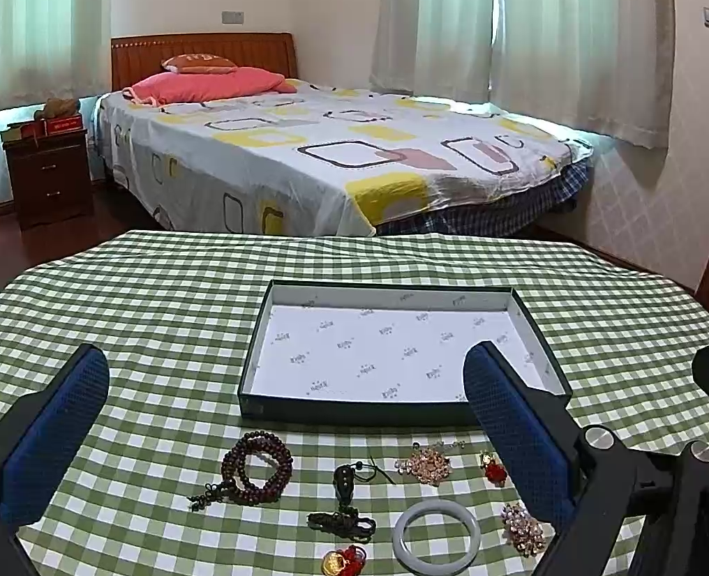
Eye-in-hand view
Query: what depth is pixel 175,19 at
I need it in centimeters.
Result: 214.8 cm from the camera.
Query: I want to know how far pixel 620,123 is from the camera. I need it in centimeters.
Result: Maybe 146.5 cm.
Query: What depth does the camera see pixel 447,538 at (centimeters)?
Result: Pixel 447,538 sits about 29.4 cm away.
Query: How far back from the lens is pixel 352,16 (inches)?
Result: I'd estimate 92.0 in.
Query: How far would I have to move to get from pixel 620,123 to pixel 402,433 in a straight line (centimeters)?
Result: About 171.9 cm apart.
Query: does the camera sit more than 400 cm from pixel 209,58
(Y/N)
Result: N
